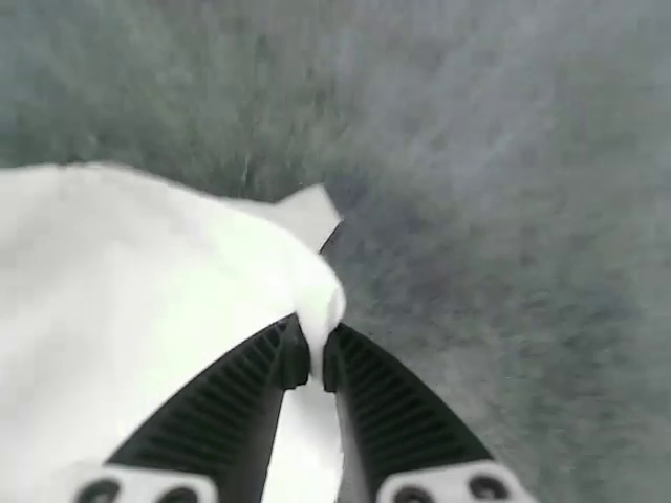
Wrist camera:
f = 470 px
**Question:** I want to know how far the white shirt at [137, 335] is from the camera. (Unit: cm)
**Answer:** 17 centimeters, roughly.

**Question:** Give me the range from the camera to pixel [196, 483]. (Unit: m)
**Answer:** Around 0.07 meters.

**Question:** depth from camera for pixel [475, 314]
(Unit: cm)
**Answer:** Close to 22 centimeters.

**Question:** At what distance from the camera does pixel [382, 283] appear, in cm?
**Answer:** That's 22 centimeters.

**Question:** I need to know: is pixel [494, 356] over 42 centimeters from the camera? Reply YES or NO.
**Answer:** NO.

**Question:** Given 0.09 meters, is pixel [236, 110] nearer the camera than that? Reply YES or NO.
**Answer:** NO.

